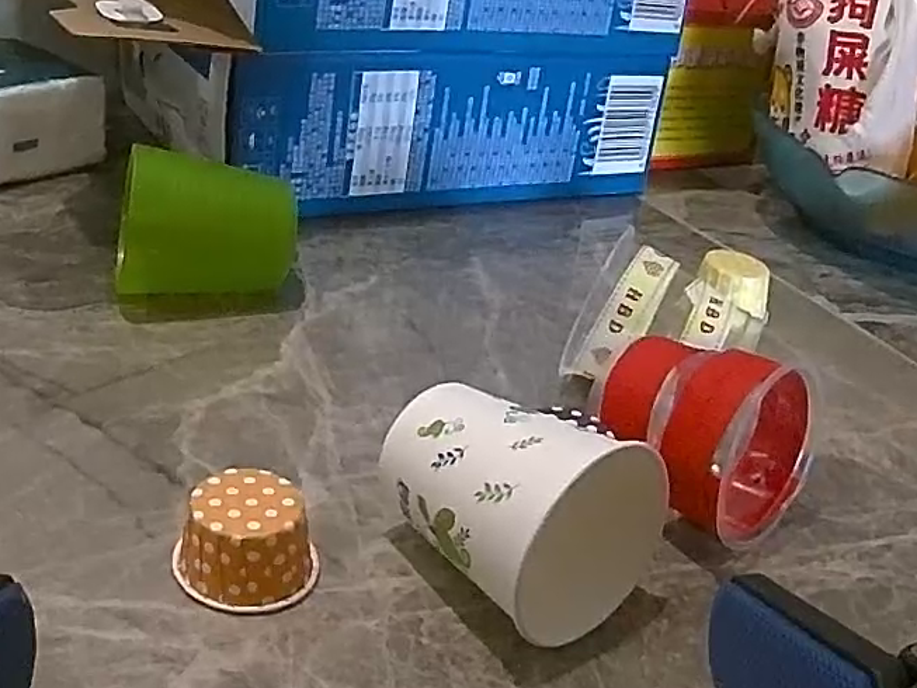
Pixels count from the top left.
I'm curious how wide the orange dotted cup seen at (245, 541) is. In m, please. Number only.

0.043

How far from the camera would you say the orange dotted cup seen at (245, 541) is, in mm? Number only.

321

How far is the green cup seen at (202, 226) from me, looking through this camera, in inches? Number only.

18.9

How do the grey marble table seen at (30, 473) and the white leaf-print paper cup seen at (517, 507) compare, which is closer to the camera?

white leaf-print paper cup

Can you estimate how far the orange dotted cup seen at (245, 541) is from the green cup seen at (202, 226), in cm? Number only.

20.0

